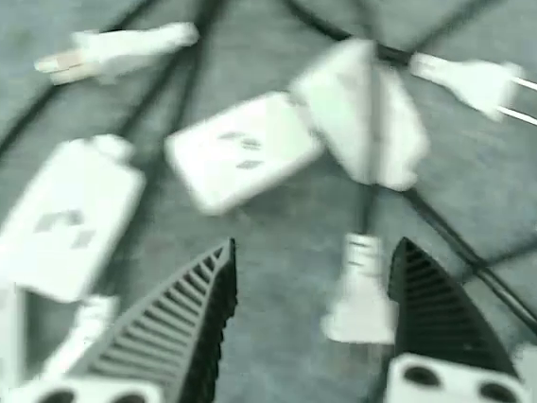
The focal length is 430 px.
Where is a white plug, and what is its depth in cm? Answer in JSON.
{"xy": [107, 55], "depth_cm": 15.6}
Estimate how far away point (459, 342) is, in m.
0.084
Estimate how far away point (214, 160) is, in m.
0.151
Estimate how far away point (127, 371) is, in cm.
7.9
